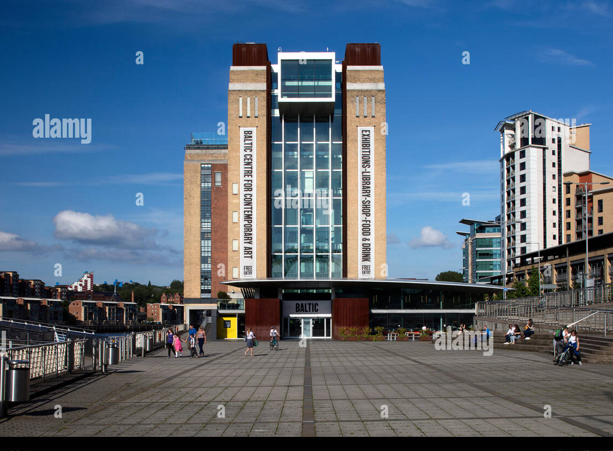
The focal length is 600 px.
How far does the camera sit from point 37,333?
59.5 meters

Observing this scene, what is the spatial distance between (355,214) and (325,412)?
2058 inches

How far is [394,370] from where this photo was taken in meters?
24.8

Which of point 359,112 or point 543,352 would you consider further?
point 359,112

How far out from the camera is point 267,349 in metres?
43.6

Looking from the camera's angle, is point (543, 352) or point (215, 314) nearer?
point (543, 352)

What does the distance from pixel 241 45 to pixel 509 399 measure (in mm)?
60804

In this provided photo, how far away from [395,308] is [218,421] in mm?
49237

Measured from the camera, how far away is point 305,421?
12.8 meters

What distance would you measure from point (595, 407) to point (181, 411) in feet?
32.1

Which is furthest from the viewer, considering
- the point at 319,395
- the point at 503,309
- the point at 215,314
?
the point at 215,314

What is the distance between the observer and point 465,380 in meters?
20.3

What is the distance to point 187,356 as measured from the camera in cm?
3619

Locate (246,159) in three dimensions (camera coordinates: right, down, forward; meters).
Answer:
(-6.57, -7.29, 66.21)

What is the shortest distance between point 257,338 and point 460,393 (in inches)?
1642

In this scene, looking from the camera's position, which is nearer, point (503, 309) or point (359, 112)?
point (503, 309)

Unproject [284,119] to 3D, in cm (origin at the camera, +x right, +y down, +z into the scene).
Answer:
(-255, -1204, 6886)

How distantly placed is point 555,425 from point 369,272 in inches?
2106

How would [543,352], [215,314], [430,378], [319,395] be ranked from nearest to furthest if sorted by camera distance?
1. [319,395]
2. [430,378]
3. [543,352]
4. [215,314]

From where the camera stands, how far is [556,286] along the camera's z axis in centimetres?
5568

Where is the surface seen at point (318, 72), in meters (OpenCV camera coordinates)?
(1.32, -16.99, 66.87)

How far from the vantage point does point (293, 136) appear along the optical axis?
68.8 meters
